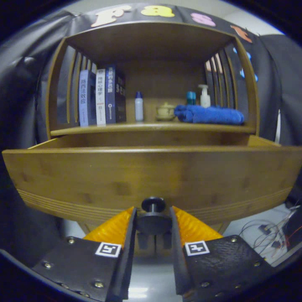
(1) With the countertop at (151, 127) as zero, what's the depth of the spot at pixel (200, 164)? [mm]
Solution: Roughly -152 mm.
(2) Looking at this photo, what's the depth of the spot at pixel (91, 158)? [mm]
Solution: Roughly 131 mm.
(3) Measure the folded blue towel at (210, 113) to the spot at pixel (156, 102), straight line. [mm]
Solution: Roughly 348 mm.
